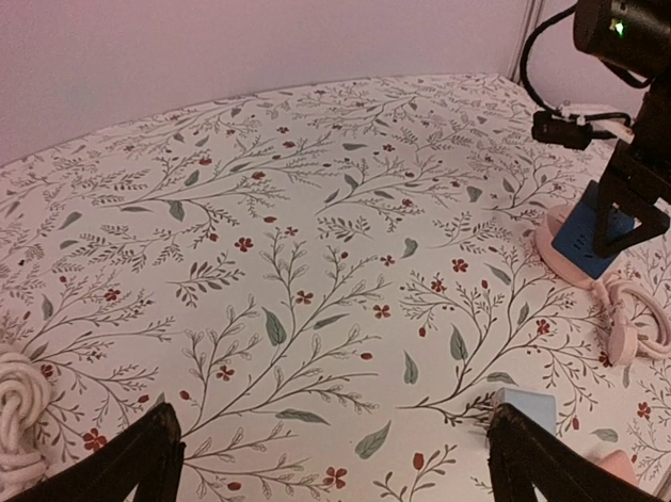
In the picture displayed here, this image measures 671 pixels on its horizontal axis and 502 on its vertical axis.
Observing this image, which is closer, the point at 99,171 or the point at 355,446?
the point at 355,446

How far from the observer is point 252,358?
24.9cm

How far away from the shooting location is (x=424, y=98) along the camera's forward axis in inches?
22.92

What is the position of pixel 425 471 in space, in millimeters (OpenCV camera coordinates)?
(57, 142, 200)

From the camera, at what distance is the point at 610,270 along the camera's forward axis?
32.9 cm

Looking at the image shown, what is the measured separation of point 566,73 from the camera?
655 millimetres

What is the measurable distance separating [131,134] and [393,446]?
0.501 m

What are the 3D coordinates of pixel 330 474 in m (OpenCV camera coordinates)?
(-0.003, 0.139, 0.197)

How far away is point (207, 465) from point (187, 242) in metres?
0.199

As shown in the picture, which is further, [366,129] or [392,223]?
[366,129]

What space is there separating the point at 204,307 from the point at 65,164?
1.106 ft

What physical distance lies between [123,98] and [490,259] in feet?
1.756

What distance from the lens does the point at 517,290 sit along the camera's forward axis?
308 mm

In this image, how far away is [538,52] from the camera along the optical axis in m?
0.696

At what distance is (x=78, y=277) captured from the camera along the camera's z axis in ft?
0.913

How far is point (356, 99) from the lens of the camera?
552mm

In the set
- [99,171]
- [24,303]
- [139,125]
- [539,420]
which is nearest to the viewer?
[539,420]
